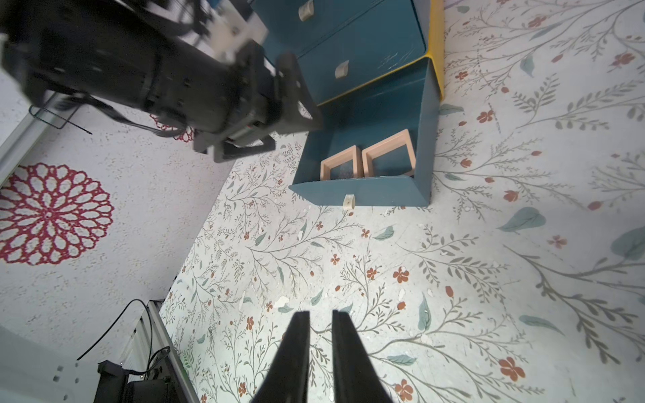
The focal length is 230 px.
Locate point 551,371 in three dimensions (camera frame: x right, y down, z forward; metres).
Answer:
(0.168, 0.118, 0.163)

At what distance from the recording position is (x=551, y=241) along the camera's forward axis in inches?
7.51

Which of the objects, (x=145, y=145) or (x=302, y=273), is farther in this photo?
(x=145, y=145)

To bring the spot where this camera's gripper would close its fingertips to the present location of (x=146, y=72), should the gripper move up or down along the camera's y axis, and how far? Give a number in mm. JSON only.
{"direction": "up", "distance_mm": 128}

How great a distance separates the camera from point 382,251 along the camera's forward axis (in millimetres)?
279

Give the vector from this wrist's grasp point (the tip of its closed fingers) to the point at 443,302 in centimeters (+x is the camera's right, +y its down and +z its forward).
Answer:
(12.0, 4.5, 12.4)

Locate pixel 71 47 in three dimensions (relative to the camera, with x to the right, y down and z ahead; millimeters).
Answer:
(-137, -77, 124)

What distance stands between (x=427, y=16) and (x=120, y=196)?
2.440 feet

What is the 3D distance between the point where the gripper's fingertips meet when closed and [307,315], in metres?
0.007

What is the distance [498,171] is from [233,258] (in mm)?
459

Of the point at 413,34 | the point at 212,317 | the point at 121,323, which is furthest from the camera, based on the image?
the point at 121,323

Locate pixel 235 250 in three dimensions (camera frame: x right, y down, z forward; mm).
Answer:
(-179, 104, 480)

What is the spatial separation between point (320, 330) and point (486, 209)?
0.756ft

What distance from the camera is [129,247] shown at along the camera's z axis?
0.604 metres

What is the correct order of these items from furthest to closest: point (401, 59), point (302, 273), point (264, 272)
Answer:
point (264, 272) > point (302, 273) > point (401, 59)

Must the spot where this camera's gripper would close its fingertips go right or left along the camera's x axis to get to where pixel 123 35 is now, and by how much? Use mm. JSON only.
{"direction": "left", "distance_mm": 121}

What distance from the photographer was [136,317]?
0.627 meters

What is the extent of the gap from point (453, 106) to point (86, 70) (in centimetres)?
36.2

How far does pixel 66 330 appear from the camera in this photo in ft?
1.744

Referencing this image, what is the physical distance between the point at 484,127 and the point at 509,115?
24mm

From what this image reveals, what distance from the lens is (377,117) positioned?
0.378 meters

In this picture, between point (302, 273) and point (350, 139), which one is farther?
point (350, 139)

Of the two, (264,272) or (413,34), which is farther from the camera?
(264,272)

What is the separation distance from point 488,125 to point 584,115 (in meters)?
0.074

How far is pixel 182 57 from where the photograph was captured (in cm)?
16.8

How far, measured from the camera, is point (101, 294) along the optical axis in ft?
1.871

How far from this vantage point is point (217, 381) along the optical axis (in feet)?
1.167
